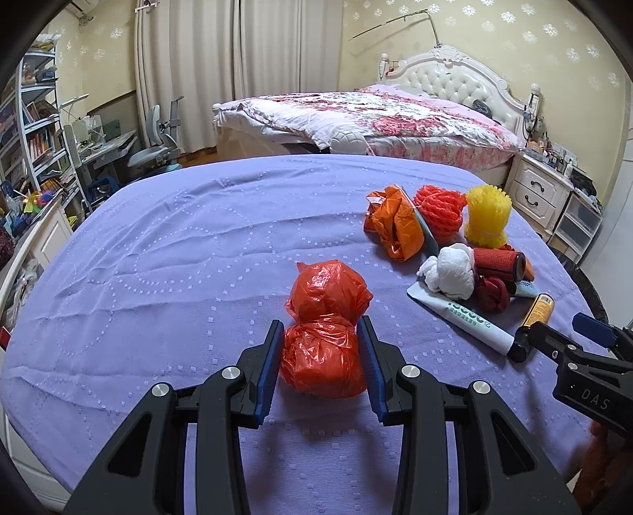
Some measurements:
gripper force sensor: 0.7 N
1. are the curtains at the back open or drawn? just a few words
drawn closed
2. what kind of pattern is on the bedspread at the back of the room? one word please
floral
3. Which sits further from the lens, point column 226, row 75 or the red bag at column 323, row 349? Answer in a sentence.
Point column 226, row 75 sits farther back.
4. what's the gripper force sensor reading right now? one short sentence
the gripper force sensor reads 0.7 N.
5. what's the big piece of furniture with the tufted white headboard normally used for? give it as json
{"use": "sleeping"}
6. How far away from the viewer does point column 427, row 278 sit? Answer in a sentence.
I'd say 172mm.
